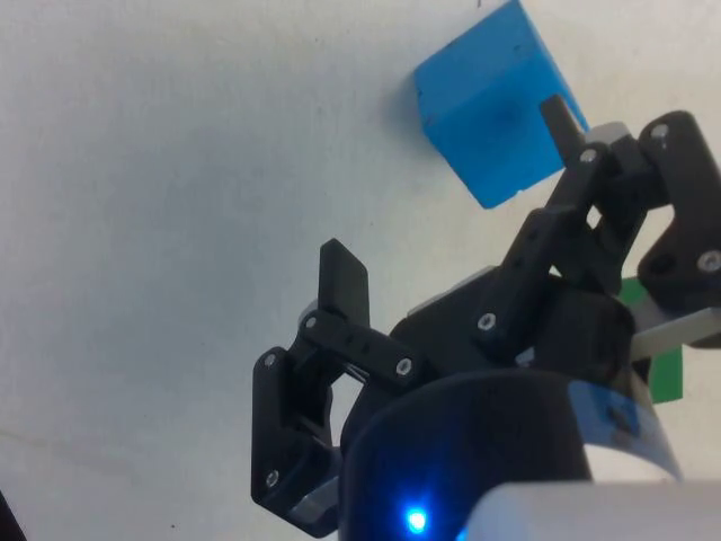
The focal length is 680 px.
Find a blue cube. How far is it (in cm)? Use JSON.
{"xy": [481, 87], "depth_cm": 24.6}
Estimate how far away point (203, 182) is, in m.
0.331
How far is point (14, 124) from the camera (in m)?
0.311
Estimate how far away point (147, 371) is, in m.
0.423
